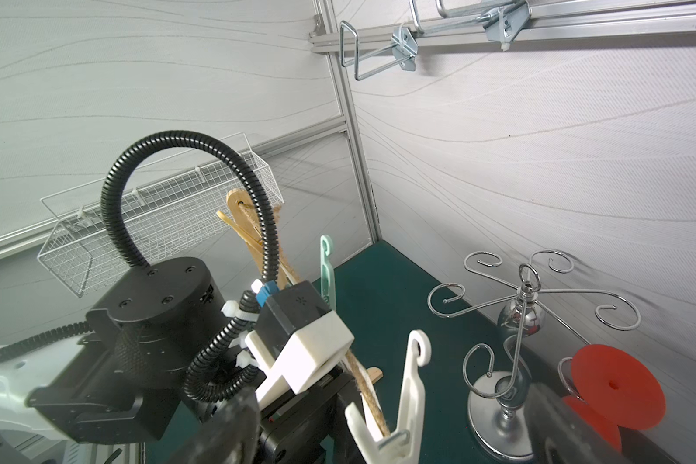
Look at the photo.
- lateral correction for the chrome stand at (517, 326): right
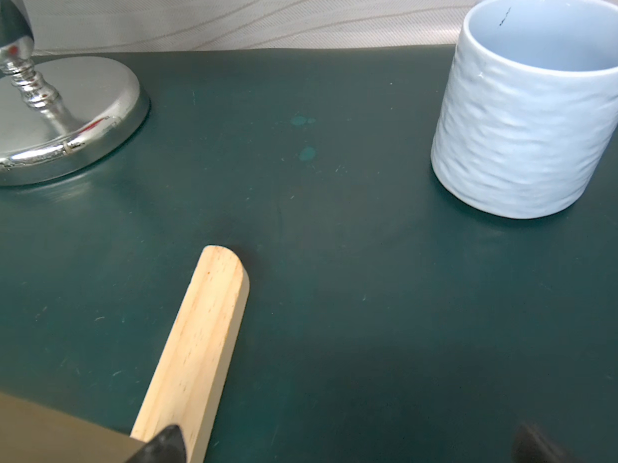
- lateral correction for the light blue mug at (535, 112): right
